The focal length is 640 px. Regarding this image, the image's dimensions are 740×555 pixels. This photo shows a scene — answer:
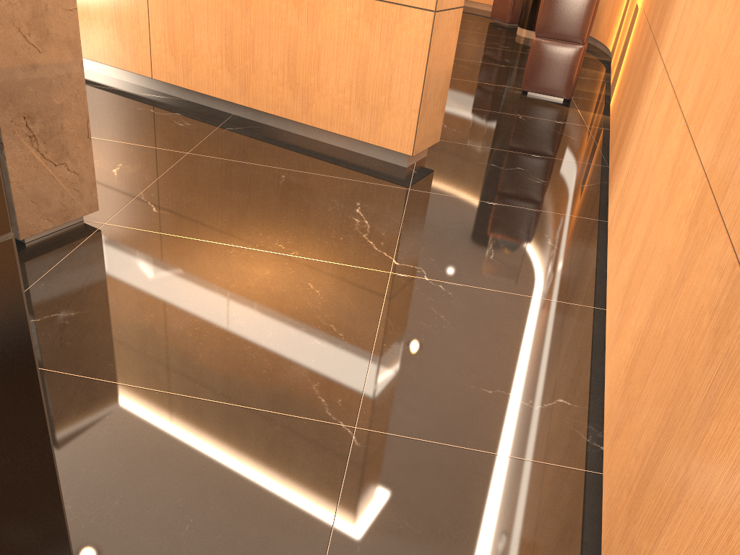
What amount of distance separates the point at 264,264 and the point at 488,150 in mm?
2292

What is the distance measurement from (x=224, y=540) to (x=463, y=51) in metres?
6.97

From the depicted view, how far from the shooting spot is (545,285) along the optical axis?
293 centimetres

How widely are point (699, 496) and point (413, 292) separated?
1761 millimetres

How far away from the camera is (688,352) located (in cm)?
132

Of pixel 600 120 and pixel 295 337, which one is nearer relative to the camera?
pixel 295 337

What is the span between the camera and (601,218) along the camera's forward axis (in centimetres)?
369

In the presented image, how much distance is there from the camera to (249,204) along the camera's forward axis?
330 centimetres

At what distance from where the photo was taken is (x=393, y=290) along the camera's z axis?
8.99ft

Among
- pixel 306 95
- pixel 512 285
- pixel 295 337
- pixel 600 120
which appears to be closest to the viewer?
pixel 295 337

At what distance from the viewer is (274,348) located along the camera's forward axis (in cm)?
230

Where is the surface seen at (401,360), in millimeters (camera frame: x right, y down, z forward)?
(114, 300, 2326)

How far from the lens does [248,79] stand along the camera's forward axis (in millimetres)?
4280

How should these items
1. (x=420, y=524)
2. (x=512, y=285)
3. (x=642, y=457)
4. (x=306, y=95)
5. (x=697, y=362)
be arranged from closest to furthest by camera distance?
(x=697, y=362) → (x=642, y=457) → (x=420, y=524) → (x=512, y=285) → (x=306, y=95)

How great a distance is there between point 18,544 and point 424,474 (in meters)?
1.07

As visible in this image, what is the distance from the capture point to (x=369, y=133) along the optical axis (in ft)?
13.1

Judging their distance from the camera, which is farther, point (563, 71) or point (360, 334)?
point (563, 71)

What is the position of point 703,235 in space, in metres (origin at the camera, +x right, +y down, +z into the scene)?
(0.75, -0.09, 1.44)

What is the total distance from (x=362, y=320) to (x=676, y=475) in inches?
58.1

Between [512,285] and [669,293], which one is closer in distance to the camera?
[669,293]

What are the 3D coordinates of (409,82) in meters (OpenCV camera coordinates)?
(0.23, -1.13, 3.73)

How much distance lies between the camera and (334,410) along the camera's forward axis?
6.75 ft

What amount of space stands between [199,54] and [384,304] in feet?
8.87
